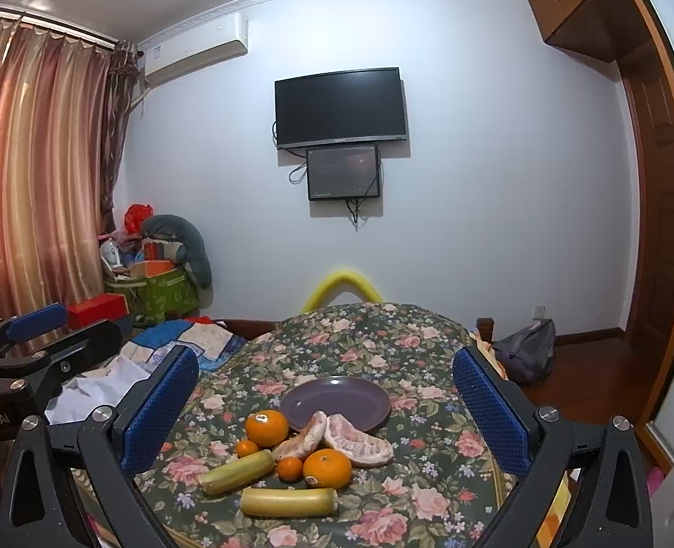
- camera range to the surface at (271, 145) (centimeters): 166
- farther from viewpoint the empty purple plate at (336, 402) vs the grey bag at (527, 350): grey bag
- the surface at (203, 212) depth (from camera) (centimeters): 182
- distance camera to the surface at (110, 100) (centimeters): 148
